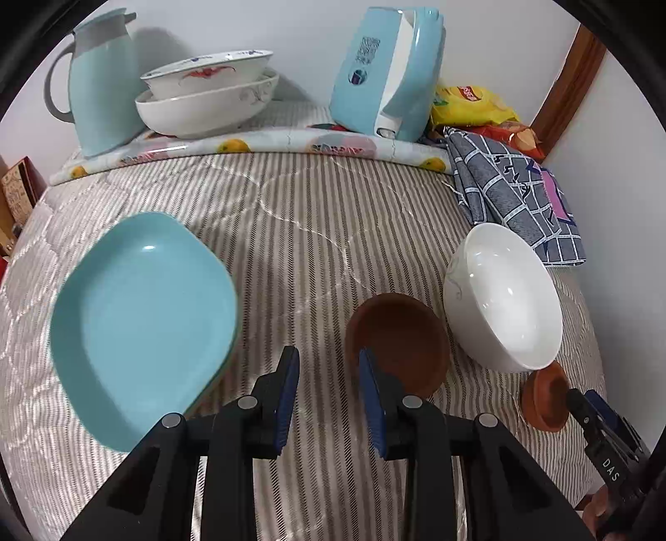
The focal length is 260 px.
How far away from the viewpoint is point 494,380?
177 mm

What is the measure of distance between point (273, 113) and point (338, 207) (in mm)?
224

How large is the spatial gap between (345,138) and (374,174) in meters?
0.054

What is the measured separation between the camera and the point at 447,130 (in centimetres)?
26.1

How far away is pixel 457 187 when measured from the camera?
0.274 m

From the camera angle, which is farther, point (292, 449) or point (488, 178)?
point (488, 178)

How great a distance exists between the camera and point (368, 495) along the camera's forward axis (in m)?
0.126

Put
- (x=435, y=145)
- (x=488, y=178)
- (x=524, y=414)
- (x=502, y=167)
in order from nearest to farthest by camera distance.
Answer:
(x=524, y=414), (x=488, y=178), (x=502, y=167), (x=435, y=145)

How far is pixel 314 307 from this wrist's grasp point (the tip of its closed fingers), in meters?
0.058

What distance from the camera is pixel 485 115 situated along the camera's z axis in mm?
285

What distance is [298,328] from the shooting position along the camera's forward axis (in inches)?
6.86

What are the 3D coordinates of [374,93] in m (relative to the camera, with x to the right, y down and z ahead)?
(0.056, -0.238, 0.241)

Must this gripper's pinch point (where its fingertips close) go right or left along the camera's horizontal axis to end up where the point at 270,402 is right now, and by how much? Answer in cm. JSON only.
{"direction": "left", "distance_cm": 1.9}

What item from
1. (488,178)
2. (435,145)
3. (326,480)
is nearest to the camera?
(326,480)

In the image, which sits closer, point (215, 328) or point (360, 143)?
point (215, 328)

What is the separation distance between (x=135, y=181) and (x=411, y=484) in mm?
344

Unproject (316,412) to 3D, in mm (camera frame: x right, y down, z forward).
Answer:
(-8, 78, 150)

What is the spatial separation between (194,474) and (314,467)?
100 mm

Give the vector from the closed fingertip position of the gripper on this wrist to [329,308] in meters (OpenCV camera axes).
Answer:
(0.001, -0.021, 0.054)

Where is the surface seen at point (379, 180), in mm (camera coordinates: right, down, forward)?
(57, -123, 267)

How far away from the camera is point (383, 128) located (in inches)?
10.70

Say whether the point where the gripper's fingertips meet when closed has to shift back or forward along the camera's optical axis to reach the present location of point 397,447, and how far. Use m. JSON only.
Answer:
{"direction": "back", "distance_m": 0.069}

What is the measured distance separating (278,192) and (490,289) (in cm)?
21.7

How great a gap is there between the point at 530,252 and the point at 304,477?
0.254 m

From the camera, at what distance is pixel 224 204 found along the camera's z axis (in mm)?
216

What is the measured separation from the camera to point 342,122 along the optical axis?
0.984 feet

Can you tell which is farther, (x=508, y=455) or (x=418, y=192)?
(x=418, y=192)
